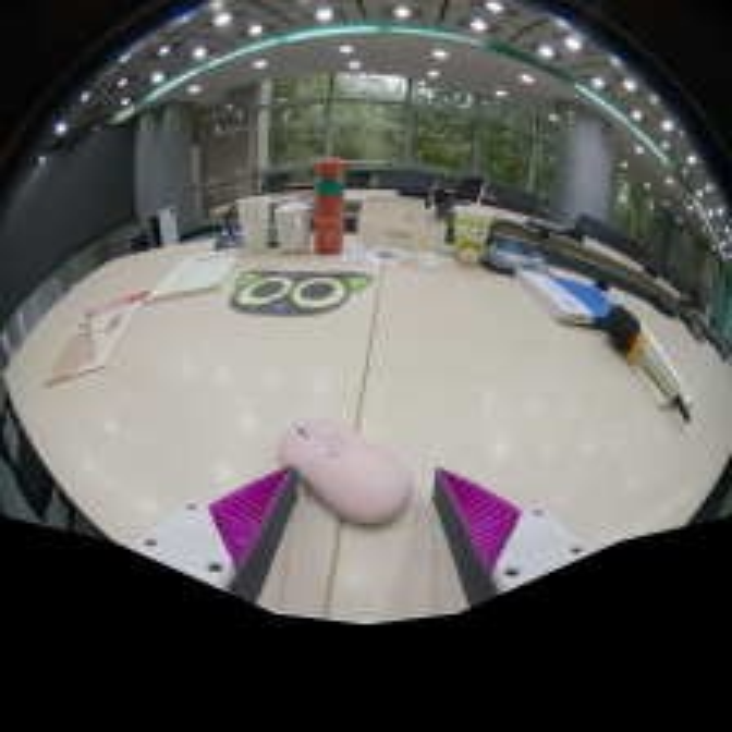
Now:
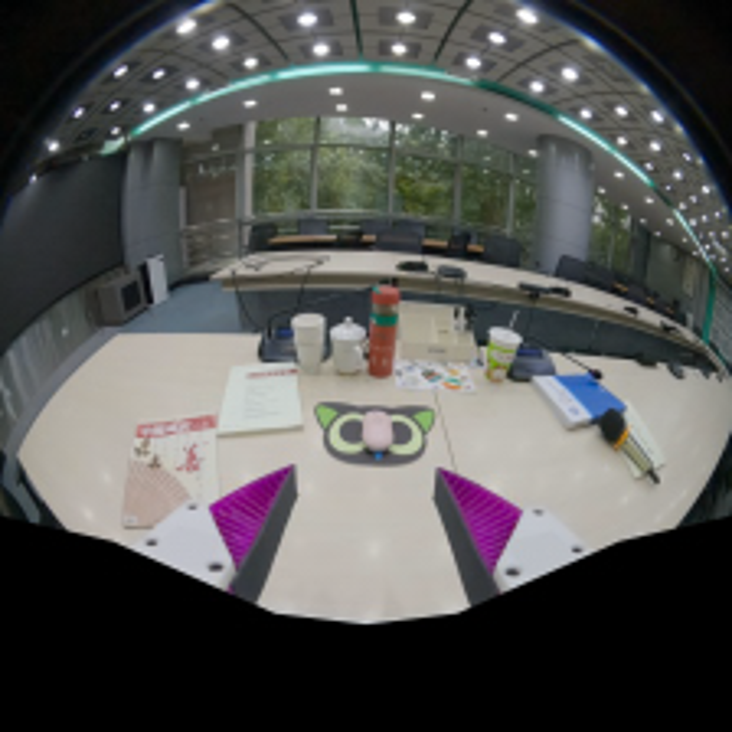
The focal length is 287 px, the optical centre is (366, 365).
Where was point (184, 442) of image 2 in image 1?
[115, 312]
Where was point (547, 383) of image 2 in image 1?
[536, 277]
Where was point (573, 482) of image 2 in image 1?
[566, 377]
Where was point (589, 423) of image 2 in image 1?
[591, 323]
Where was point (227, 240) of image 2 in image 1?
[241, 190]
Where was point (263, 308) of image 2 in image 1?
hidden
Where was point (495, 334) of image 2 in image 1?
[462, 208]
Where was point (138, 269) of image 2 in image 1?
[149, 221]
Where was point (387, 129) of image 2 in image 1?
[404, 86]
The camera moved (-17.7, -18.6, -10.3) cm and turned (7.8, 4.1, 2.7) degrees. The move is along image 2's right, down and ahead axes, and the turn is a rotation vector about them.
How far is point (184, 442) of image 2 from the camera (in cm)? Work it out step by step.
Match in image 1: (115, 312)
Lens distortion: too large to triangulate
Depth by eye ≈ 47.4 cm
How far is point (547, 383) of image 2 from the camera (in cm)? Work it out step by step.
Match in image 1: (536, 277)
Lens distortion: too large to triangulate
Depth by eye ≈ 67.2 cm
